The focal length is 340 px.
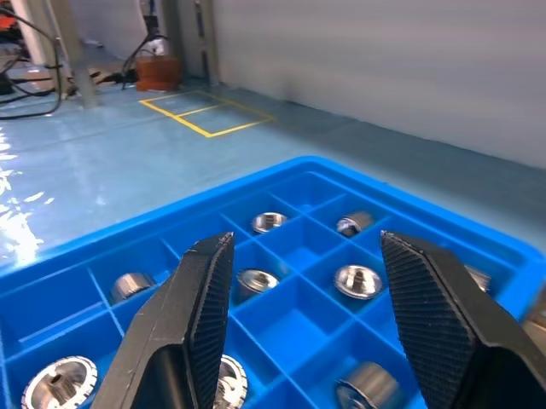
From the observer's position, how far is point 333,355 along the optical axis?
0.202 m

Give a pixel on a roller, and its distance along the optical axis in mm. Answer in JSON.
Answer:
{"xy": [357, 280], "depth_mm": 247}

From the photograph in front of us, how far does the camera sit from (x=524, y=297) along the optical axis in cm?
19.4

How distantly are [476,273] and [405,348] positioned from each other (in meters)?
0.184

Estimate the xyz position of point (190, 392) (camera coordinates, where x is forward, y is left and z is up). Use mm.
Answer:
(63, 15, -36)

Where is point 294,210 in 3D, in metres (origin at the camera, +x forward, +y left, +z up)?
(0.304, -0.023, -0.006)

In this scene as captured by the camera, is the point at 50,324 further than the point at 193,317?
Yes

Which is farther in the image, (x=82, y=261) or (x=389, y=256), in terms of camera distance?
(x=82, y=261)

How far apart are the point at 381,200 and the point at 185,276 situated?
0.251 meters

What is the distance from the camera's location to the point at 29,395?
178mm

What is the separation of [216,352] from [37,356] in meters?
0.174

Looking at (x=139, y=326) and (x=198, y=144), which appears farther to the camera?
(x=198, y=144)

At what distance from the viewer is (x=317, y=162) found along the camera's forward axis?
34.5 cm

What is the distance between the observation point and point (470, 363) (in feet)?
0.199

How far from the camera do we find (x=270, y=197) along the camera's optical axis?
1.078 feet

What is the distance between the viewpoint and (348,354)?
214 mm

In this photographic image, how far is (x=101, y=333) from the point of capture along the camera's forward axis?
21.0cm

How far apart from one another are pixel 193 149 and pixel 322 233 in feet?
1.182
